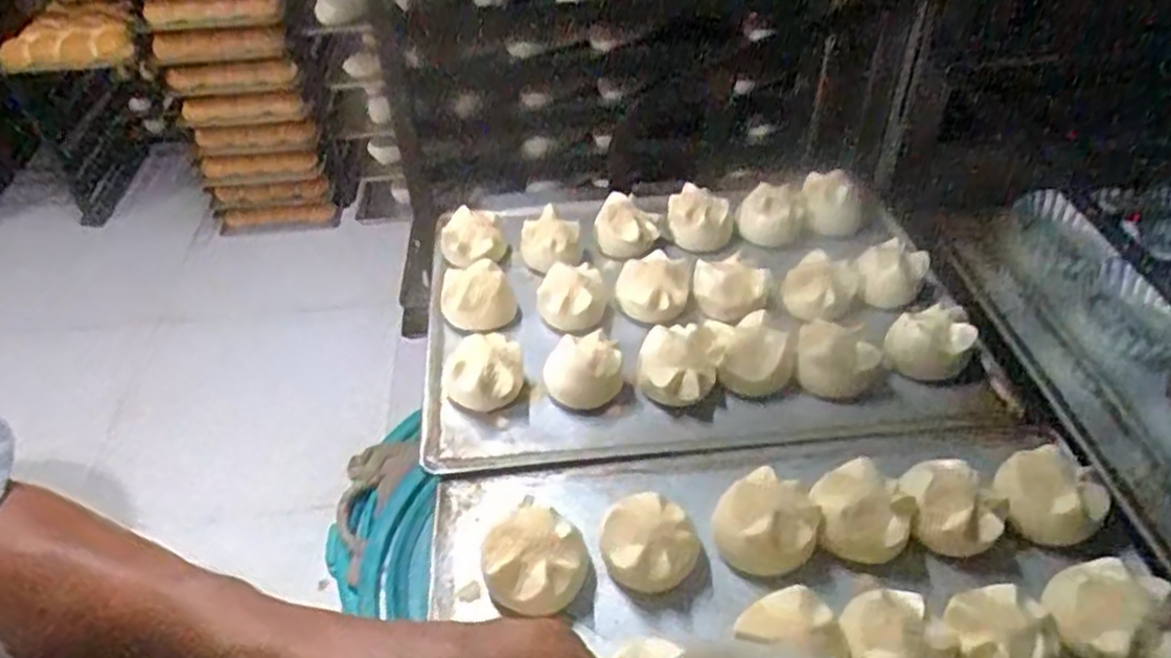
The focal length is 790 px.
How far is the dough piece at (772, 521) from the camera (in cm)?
52.1
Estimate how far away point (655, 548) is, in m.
0.494
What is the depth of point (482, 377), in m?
0.603
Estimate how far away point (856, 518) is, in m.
0.502
